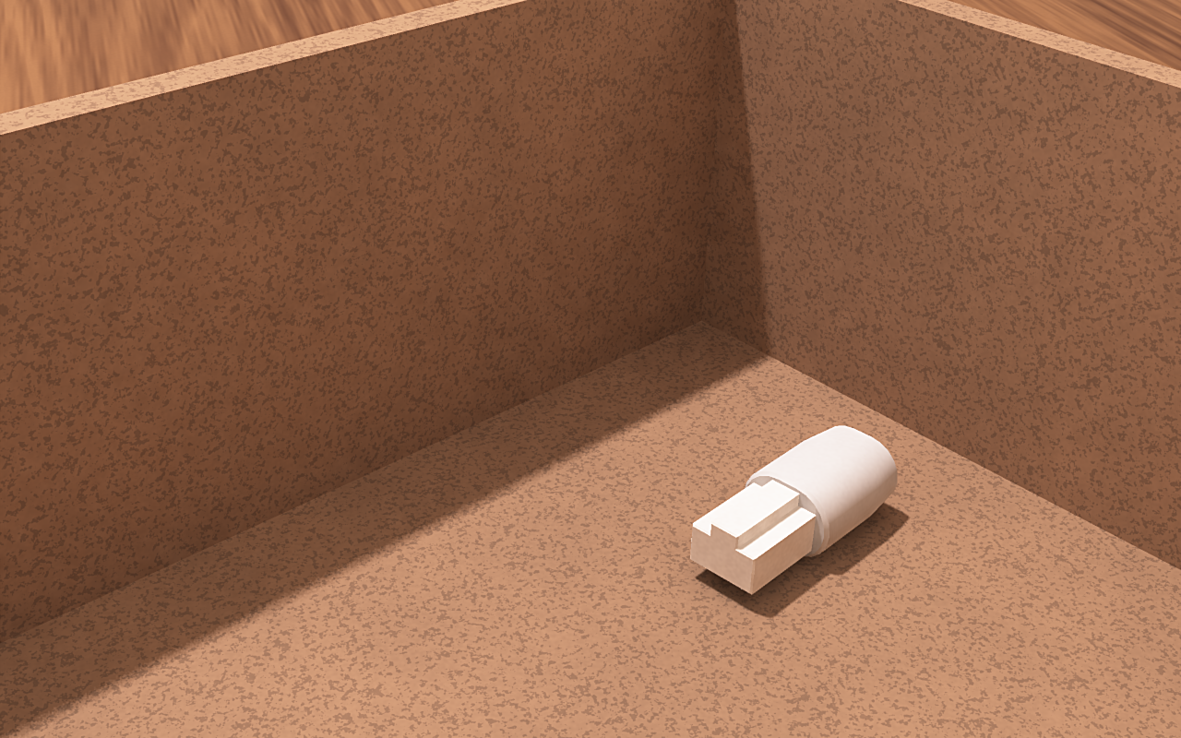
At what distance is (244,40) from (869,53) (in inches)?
9.44

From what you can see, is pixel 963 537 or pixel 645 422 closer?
pixel 963 537

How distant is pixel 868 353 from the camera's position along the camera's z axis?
26.7cm

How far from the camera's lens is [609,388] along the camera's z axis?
0.901 ft

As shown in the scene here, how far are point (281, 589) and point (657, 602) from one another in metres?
0.055

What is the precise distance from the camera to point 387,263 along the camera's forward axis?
235 mm

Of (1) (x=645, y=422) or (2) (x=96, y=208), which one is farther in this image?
(1) (x=645, y=422)

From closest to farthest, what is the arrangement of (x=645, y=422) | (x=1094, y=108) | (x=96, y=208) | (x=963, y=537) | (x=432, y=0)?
(x=96, y=208) < (x=1094, y=108) < (x=963, y=537) < (x=645, y=422) < (x=432, y=0)

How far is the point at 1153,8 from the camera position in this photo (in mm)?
482

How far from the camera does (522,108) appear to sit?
241mm

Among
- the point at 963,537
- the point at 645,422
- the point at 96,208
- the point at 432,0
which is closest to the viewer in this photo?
the point at 96,208

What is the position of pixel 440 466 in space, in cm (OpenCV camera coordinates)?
(-2.5, 1.6, 25.3)

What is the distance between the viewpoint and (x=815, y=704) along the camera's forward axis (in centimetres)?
20.8

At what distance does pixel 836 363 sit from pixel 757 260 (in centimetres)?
2.4

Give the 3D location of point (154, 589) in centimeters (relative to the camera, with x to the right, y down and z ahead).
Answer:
(-6.3, 3.2, 22.4)

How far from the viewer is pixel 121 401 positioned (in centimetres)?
21.1

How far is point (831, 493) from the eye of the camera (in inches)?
9.04

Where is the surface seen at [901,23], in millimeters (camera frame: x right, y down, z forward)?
(48, -53, 239)

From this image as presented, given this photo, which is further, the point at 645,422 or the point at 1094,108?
the point at 645,422

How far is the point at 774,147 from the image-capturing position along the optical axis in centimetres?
26.7

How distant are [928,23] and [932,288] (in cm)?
4.3

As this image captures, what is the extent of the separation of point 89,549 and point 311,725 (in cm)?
4.3

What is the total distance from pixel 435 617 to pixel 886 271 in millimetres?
96
